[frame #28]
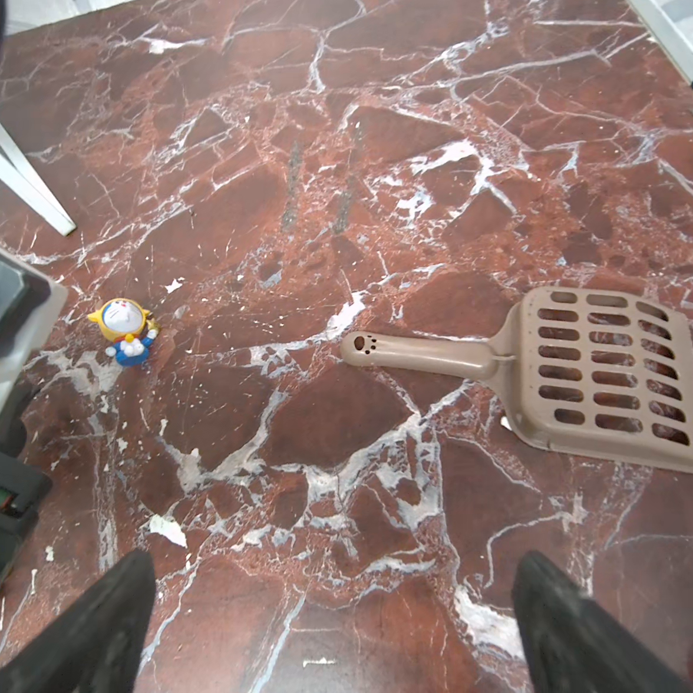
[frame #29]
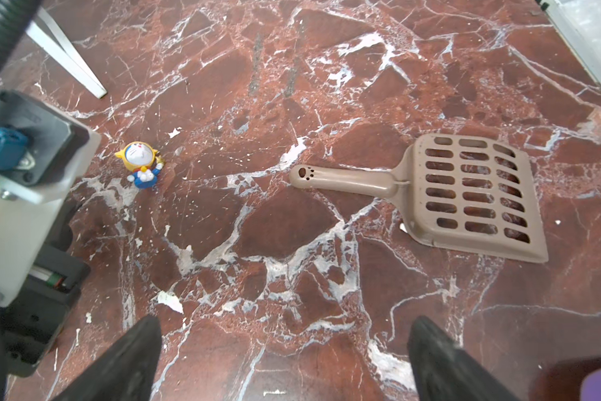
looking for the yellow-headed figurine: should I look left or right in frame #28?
left
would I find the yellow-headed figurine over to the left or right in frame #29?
left
